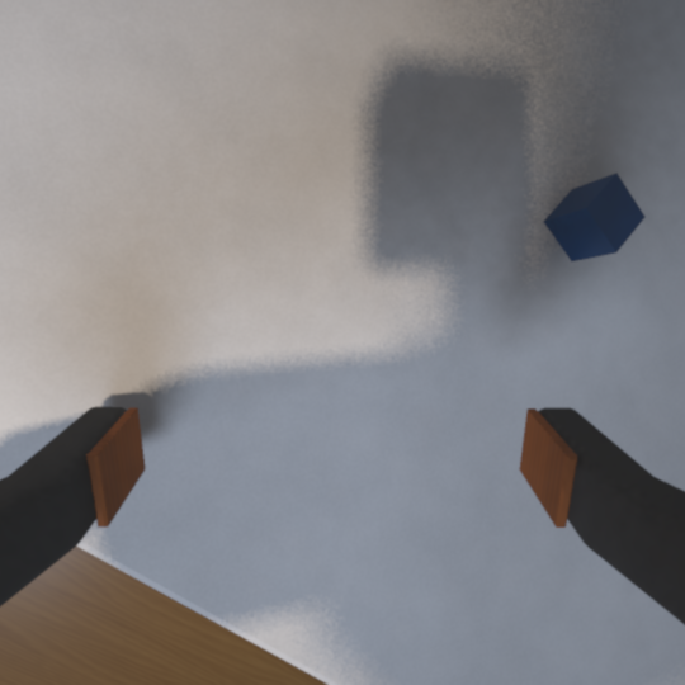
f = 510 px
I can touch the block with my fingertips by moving 80 mm right, 45 mm up and 55 mm forward.
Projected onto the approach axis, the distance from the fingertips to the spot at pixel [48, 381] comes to 6 mm.
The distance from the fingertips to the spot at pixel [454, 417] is 55 mm.
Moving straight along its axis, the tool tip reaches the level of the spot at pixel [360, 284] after 40 mm.
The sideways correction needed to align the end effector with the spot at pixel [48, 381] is 66 mm left.
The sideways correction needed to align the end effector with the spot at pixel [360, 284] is 8 mm right.
